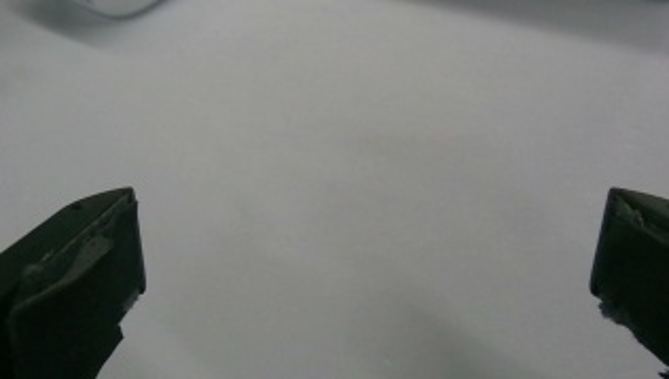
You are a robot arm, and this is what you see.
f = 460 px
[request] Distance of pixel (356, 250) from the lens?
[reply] 16.3 centimetres.
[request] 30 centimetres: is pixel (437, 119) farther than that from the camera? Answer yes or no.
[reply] No.
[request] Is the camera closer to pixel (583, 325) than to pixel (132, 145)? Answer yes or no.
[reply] Yes.
